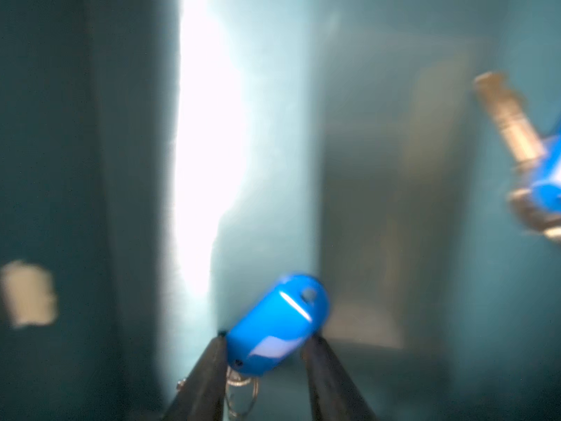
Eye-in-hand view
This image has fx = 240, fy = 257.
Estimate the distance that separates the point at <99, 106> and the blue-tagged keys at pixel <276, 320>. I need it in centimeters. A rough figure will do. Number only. 8
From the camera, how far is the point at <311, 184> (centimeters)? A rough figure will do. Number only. 7
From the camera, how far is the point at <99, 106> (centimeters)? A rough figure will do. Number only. 6
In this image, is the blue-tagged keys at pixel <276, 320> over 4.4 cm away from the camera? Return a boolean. True
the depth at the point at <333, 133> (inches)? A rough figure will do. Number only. 3
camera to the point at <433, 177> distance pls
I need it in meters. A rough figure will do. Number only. 0.08
